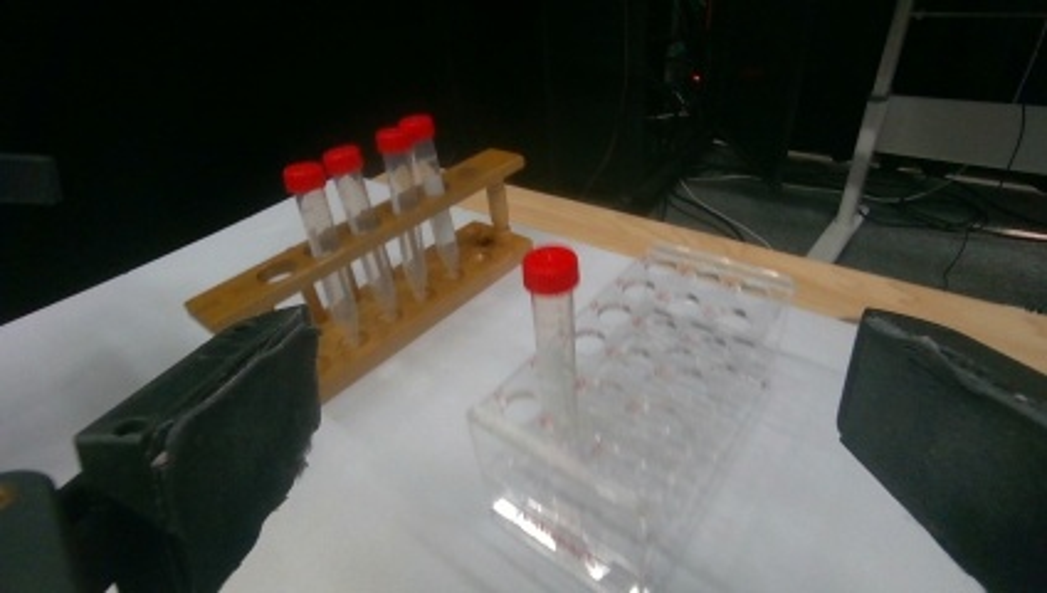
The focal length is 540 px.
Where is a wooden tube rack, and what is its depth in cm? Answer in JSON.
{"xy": [285, 277], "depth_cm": 30.2}
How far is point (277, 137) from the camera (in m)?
1.215
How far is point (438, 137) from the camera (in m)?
1.660
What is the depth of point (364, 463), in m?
0.289
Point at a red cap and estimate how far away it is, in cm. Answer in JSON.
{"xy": [551, 263], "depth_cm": 19.5}
